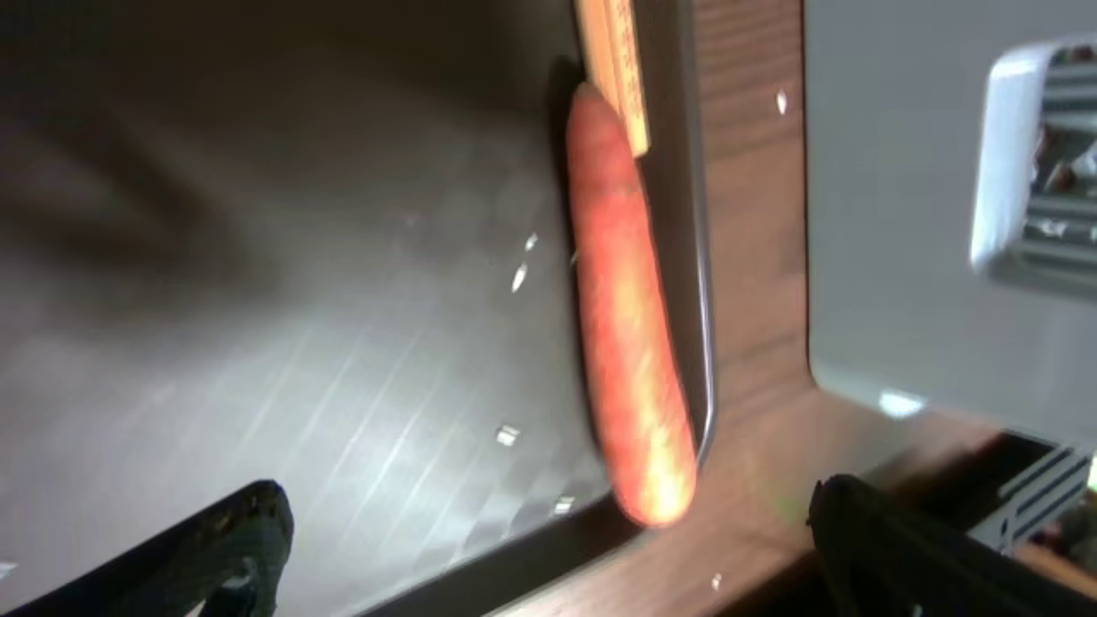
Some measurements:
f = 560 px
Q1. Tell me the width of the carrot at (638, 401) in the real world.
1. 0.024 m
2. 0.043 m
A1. 1

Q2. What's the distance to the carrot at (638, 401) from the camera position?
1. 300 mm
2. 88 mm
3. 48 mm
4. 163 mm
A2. 4

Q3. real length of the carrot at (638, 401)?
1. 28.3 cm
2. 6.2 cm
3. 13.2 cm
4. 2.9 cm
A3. 3

